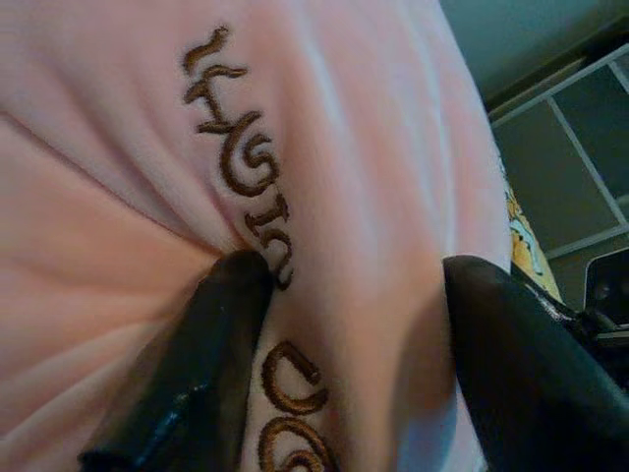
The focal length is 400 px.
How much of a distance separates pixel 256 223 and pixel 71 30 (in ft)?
0.18

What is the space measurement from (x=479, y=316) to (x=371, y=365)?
0.074ft

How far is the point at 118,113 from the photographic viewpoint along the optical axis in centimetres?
8.6

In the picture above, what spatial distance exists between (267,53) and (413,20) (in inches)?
2.38

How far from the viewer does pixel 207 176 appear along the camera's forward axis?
3.57 inches

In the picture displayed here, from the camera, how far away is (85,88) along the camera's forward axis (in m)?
0.08

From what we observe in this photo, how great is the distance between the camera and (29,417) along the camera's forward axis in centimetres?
7.6

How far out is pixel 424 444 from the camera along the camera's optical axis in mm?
80

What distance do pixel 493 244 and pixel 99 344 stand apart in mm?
111

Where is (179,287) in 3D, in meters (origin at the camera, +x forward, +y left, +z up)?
(0.095, 0.033, -0.012)

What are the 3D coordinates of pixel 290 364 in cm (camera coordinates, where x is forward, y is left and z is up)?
(8.3, 0.6, -2.6)

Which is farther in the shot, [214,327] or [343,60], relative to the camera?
[343,60]

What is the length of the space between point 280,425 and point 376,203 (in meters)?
0.05

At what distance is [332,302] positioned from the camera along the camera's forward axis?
0.08m

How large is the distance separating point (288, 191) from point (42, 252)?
2.23 inches

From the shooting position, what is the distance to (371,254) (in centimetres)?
8.4

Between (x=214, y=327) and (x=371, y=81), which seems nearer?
(x=214, y=327)

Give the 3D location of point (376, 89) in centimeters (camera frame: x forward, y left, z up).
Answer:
(9.8, -1.4, 3.6)

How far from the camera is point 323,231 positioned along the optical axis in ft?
0.27

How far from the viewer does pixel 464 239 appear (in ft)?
0.37
